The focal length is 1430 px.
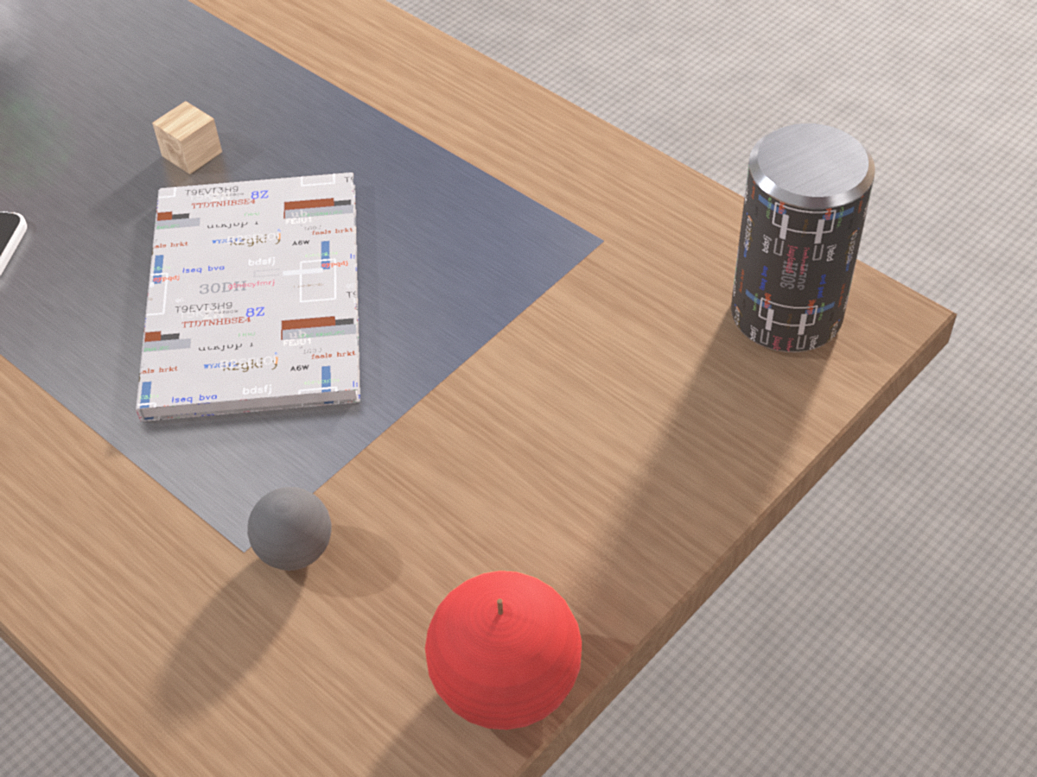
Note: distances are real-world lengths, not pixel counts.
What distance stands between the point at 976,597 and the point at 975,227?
1.954 feet

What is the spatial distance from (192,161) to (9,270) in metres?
0.137

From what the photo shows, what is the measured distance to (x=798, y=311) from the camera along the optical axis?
2.617ft

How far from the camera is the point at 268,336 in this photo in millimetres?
835

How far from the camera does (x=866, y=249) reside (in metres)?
1.937

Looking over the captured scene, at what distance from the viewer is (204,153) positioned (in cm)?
94.4

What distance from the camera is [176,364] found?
823 millimetres

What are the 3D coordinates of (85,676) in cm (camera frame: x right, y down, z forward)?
(-21.5, 14.3, 71.0)

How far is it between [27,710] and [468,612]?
1.050 meters

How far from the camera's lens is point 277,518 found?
716mm

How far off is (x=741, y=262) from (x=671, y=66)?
146.3 cm

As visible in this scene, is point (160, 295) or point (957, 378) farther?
point (957, 378)

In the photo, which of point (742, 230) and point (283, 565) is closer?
point (283, 565)

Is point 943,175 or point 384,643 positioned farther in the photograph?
point 943,175

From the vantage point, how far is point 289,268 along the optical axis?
2.852ft

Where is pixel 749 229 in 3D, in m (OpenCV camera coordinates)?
(0.126, -0.087, 0.778)

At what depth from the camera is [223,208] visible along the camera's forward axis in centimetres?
90.5
